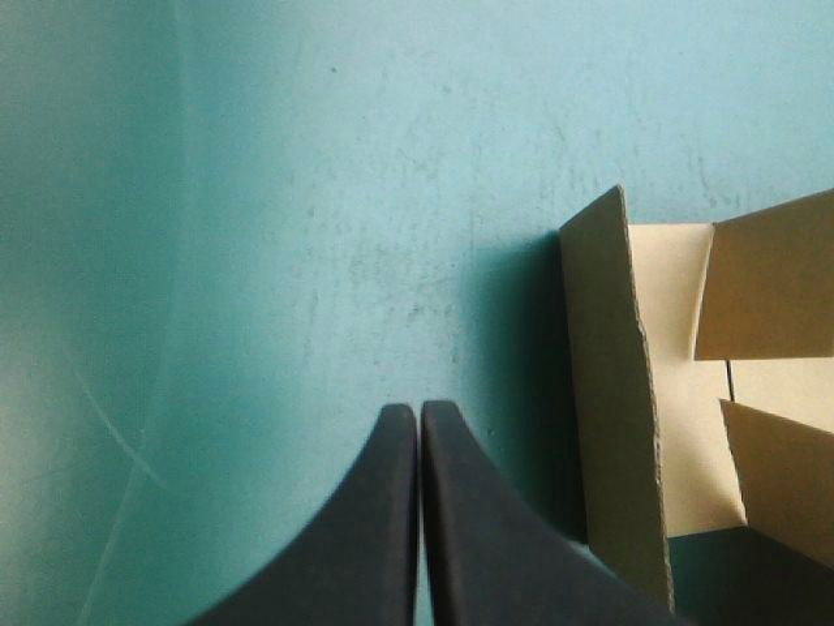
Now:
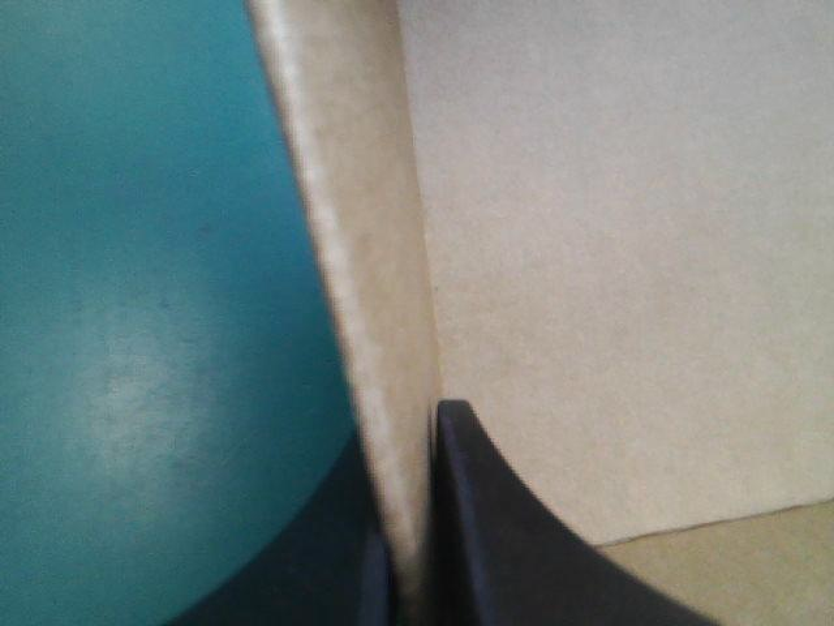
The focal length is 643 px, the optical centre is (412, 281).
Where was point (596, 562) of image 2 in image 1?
on the gripper
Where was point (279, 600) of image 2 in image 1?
on the gripper
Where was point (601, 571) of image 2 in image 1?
on the gripper
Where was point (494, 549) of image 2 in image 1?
on the gripper
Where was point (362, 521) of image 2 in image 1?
on the gripper
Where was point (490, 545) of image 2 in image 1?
on the gripper
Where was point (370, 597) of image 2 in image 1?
on the gripper
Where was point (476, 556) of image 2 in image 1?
on the gripper
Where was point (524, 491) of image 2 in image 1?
on the gripper
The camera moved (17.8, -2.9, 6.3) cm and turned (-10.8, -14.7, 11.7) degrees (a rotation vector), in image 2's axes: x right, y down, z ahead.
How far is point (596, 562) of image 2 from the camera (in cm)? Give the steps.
Match in image 1: it moves with the camera, so can't triangulate
Estimated depth ≈ 6.8 cm
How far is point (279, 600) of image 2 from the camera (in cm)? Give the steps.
Match in image 1: it moves with the camera, so can't triangulate
Estimated depth ≈ 6.2 cm
